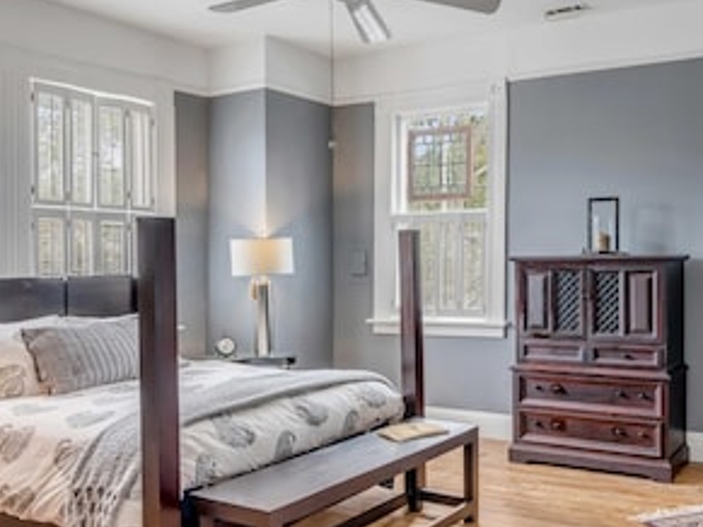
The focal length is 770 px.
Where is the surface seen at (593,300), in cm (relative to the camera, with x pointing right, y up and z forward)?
(148, -23, 451)

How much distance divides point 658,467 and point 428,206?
2550 mm

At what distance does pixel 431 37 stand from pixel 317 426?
3222 millimetres

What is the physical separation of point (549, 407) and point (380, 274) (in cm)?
186

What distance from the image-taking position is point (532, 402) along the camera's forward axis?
4.77m

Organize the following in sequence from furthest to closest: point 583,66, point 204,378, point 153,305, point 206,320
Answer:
1. point 206,320
2. point 583,66
3. point 204,378
4. point 153,305

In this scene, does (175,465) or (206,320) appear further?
(206,320)

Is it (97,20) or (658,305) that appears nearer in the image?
(658,305)

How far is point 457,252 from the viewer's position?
5665 mm

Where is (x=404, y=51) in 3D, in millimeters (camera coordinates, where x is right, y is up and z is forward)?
(419, 1617, 5825)

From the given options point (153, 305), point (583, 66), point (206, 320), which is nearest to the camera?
point (153, 305)

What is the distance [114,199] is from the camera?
550 centimetres

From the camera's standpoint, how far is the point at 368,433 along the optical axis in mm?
3737

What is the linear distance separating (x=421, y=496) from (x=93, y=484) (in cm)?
158

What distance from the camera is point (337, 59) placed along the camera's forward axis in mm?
6214

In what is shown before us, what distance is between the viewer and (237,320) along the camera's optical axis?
5868 mm

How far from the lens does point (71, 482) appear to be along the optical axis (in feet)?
10.3

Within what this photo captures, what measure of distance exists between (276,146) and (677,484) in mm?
3564

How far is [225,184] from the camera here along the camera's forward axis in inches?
234

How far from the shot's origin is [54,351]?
408 cm

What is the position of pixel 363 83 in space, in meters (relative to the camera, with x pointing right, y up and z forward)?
(0.12, 1.42, 6.09)

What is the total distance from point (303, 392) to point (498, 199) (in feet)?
7.57

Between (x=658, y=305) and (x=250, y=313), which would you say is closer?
(x=658, y=305)
